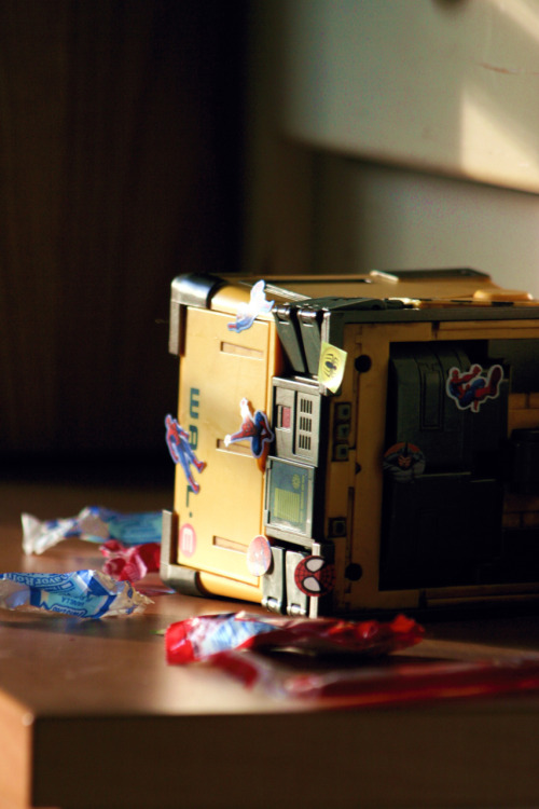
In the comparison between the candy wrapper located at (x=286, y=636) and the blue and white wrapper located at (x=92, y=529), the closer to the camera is the candy wrapper.
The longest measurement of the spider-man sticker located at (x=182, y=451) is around 0.030 m.
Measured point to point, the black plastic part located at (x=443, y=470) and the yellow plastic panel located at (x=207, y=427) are 0.092 m apart.
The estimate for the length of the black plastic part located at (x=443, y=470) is 0.084 m.
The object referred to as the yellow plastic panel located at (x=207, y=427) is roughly 0.093 m long.
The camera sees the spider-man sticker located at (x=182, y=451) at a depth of 0.725 m.
